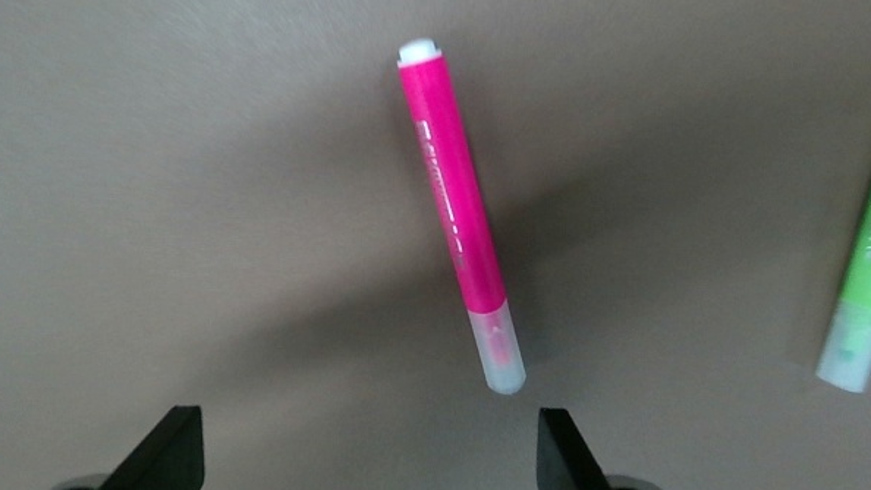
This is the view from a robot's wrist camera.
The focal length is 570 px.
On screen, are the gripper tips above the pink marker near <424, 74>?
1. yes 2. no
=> 2.
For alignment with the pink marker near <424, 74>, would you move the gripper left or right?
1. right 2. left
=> 1.
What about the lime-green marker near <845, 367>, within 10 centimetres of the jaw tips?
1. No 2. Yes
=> 1.
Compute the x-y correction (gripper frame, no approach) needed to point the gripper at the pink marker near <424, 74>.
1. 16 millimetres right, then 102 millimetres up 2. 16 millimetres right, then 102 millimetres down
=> 1.
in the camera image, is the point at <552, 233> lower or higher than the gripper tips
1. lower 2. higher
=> 2.
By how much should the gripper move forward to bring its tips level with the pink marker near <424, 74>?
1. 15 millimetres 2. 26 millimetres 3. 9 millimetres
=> 2.
